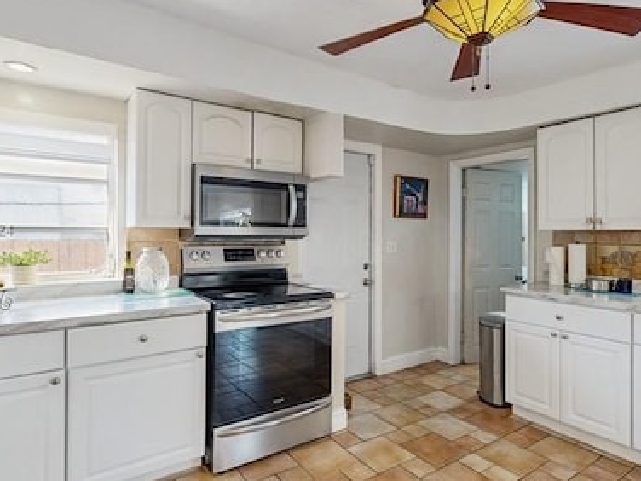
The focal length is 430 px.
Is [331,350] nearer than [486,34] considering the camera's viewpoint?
No

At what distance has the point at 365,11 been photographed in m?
2.08

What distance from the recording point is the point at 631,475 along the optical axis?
2.30m

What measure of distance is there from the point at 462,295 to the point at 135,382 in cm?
311

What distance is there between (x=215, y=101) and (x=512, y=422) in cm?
292

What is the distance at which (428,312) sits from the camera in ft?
13.9

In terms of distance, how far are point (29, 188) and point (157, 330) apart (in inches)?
47.7

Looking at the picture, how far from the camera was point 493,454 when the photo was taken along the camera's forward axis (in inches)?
99.7

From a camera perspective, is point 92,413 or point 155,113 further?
point 155,113

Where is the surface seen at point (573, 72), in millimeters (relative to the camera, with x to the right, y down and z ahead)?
(1712, -1134, 2786)

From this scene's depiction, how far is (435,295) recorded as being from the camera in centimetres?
429

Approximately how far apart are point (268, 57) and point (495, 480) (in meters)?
2.71

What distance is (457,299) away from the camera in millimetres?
4204

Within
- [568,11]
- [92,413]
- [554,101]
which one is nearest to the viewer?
[568,11]

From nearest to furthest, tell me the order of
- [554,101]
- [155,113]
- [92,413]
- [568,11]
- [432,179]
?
[568,11], [92,413], [155,113], [554,101], [432,179]

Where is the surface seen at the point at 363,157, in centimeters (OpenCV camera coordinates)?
(40, -74, 378)

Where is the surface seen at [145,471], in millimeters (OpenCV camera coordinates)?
(-871, 1157, 2207)

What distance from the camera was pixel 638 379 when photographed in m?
2.34

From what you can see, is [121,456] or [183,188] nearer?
[121,456]

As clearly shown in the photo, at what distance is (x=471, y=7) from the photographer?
1.45 m

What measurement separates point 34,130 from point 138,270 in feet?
3.30

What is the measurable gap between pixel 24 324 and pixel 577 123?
136 inches

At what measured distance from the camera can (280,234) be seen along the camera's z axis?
292 cm
